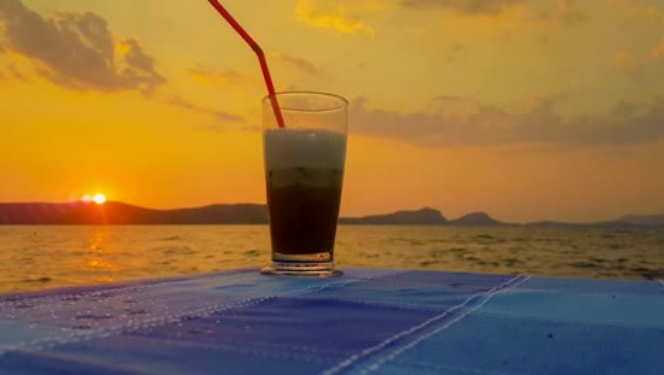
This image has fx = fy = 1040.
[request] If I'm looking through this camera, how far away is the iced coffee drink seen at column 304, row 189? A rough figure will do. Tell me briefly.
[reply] Roughly 0.86 meters from the viewpoint.
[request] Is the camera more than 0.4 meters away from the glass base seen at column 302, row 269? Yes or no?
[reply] yes
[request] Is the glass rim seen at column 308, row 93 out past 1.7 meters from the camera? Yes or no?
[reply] no
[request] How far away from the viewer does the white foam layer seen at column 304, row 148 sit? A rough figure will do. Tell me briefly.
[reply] It's about 0.86 meters away.
